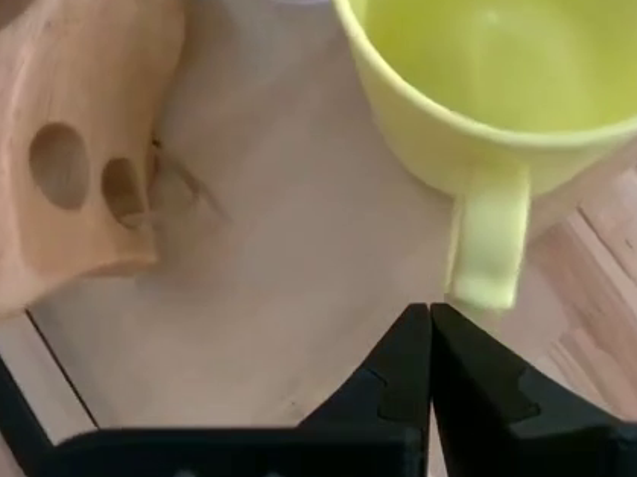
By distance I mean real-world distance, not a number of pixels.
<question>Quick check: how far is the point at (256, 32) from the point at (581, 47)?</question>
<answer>123 millimetres</answer>
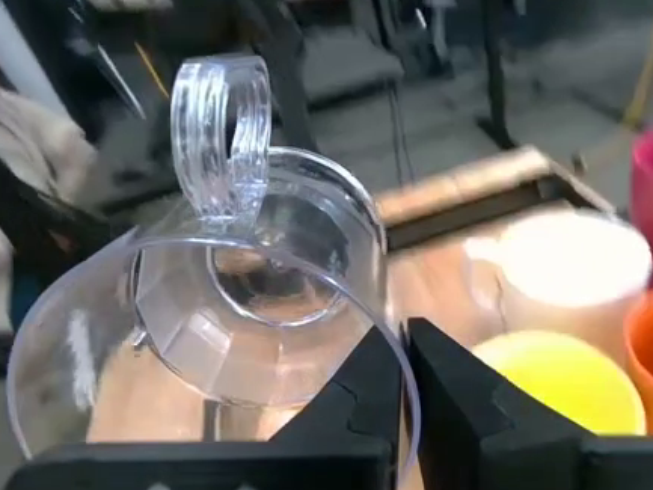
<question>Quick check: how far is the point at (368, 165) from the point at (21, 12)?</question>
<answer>2276 millimetres</answer>
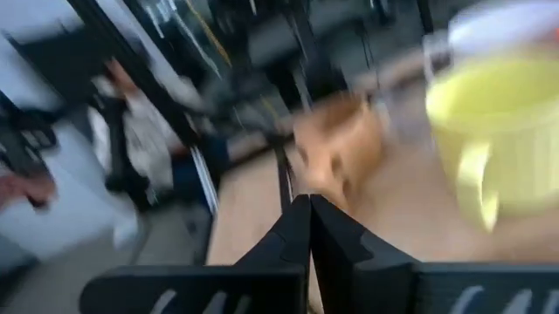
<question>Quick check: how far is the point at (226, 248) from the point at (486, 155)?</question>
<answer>497 millimetres</answer>
